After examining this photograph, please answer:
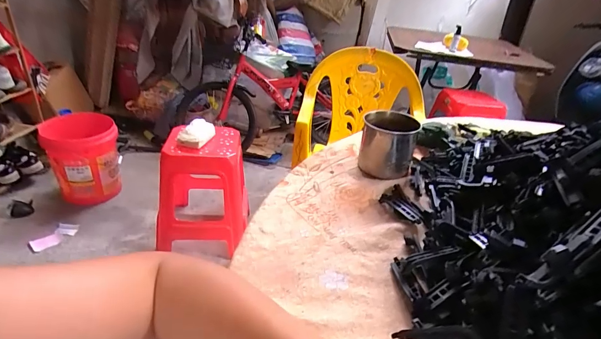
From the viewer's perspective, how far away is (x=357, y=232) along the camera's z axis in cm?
45.1

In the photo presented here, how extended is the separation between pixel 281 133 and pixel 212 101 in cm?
53.4

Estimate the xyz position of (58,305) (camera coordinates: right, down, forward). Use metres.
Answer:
(-0.167, 0.094, 0.231)

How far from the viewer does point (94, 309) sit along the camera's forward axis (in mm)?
245

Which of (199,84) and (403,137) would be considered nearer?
(403,137)

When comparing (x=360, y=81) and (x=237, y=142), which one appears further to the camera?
(x=360, y=81)

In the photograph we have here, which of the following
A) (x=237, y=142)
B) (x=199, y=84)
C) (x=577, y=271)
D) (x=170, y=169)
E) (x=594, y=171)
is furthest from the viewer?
(x=199, y=84)

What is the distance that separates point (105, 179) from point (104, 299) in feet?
4.665

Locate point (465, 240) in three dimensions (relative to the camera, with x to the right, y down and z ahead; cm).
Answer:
(19.8, 8.6, 40.4)

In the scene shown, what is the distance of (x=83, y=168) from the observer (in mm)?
1411

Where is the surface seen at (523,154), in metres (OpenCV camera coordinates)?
(0.305, -0.021, 0.460)

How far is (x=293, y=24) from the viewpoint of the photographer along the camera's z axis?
2.750 meters

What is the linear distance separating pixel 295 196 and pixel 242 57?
1.559m

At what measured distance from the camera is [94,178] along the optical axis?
1.453 m

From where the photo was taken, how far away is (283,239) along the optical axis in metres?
0.434

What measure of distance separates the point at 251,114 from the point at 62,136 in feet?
3.380

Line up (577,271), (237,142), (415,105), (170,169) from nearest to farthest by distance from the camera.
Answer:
(577,271) < (170,169) < (237,142) < (415,105)

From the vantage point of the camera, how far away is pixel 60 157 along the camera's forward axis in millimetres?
1315

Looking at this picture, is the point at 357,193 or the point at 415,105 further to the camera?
the point at 415,105

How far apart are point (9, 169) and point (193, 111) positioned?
2.999ft

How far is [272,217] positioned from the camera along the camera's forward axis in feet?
1.531

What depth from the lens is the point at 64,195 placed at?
1.472 metres

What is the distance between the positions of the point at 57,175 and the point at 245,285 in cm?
145.4
